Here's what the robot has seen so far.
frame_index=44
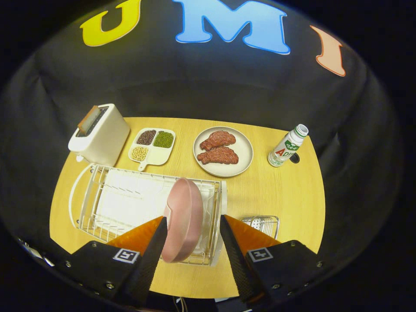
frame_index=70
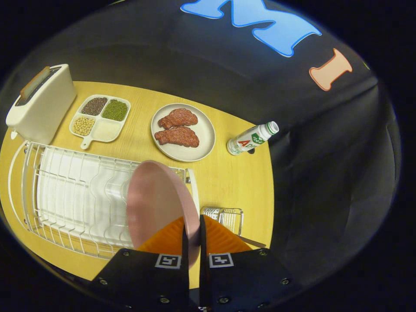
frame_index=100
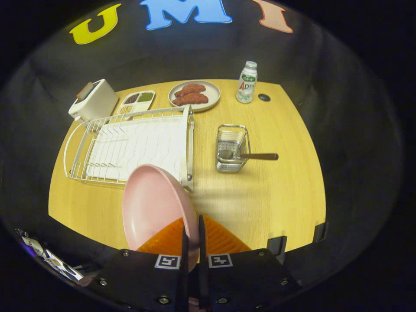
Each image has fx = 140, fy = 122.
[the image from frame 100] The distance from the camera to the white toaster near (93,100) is 351 mm.
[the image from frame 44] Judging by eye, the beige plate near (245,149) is 470 mm from the camera.
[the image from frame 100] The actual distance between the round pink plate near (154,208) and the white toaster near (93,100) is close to 493 mm.
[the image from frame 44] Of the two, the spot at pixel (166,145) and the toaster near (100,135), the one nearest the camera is the toaster near (100,135).
